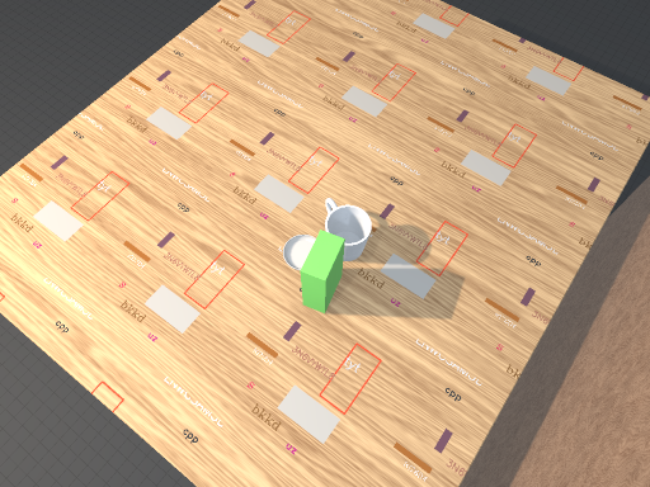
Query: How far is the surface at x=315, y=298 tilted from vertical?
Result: Approximately 0 deg.
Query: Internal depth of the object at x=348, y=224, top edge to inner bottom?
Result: Approximately 0.078 m.
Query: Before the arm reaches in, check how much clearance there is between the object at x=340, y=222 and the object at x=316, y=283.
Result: Approximately 0.022 m.
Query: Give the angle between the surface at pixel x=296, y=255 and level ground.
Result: Approximately 0 deg.
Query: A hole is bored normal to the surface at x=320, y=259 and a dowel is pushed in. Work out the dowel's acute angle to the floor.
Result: Approximately 90 deg.
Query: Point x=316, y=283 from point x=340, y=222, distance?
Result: Approximately 0.190 m.
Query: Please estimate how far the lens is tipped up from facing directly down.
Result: Approximately 28 deg.
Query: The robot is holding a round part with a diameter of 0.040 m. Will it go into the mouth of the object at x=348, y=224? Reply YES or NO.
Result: YES.
